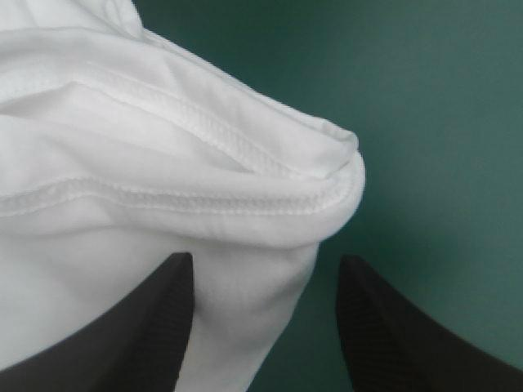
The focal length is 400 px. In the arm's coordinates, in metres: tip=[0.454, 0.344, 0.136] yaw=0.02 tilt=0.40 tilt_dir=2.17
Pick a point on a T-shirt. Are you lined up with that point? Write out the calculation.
T-shirt: at (146, 163)
Going straight down, the gripper lands at: (268, 278)
Offset right in the picture ≈ -0.037 m
Offset up in the picture ≈ 0.035 m
Picture right, in the arm's axes = (cos(yaw), sin(yaw)) = (cos(0.02), sin(0.02)) = (1.000, 0.020)
Picture up, in the arm's axes = (-sin(yaw), cos(yaw)) = (-0.020, 1.000)
Move = offset right × picture right + offset up × picture up = -0.037 × (1.000, 0.020) + 0.035 × (-0.020, 1.000) = (-0.038, 0.034) m
New position = tip + move = (0.454, 0.344) + (-0.038, 0.034) = (0.416, 0.378) m
Length of the move = √((-0.038)² + 0.034²) = 0.051 m
Lined up (within 0.02 m)? 0.051 ≥ 0.02, so no
